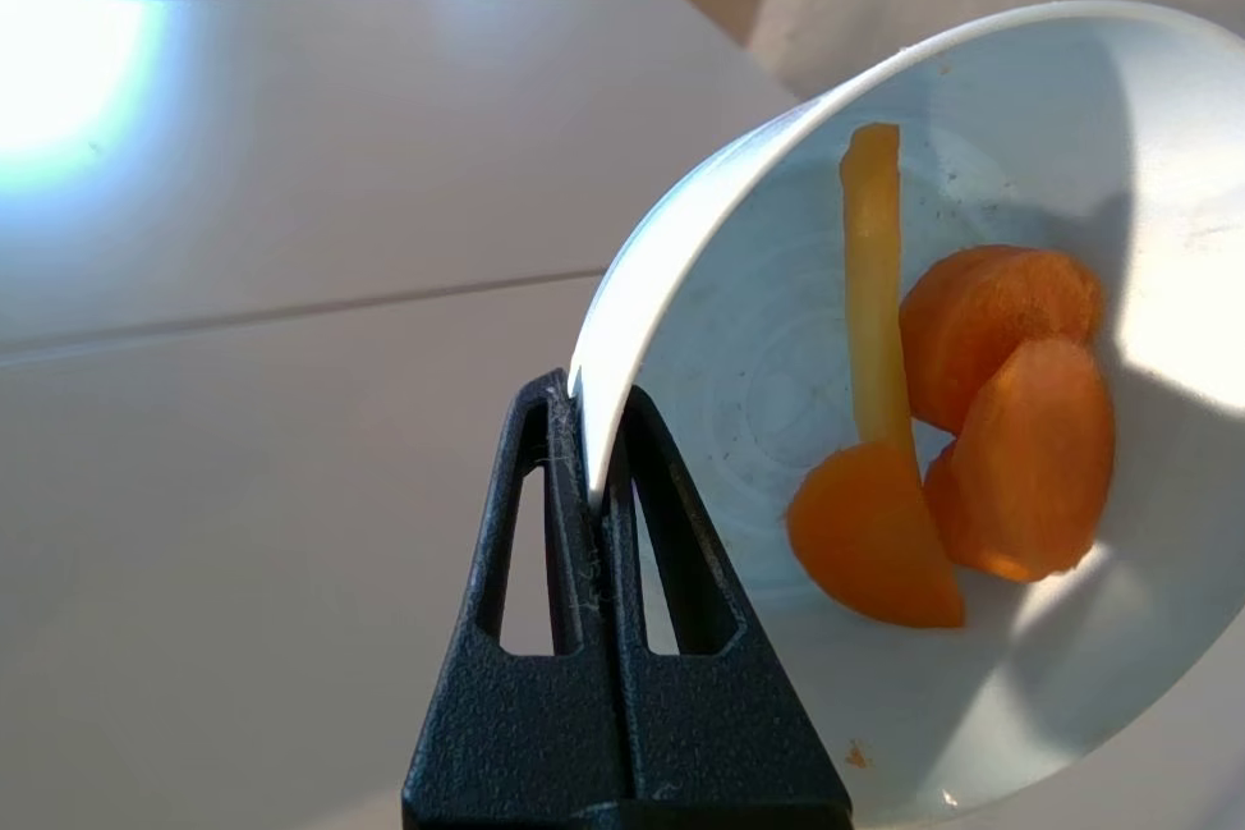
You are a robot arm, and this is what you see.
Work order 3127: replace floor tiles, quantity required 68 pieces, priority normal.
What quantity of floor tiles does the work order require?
The work order requires 68 pieces.
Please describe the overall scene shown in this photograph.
A black two-fingered gripper is grasping the rim of a white bowl above a pale, smooth surface with a visible seam. The bowl holds several orange pieces of food and one long, yellowish strip. Bright light falls across the scene, casting shadows inside the bowl and producing a strong glare in the upper left corner.
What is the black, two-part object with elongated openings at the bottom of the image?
A gripper.
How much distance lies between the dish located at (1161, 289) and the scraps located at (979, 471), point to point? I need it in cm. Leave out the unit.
5.0
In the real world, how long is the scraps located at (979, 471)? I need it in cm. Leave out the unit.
5.0
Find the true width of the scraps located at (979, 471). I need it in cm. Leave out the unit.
3.2
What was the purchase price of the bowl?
The photo cannot show that.
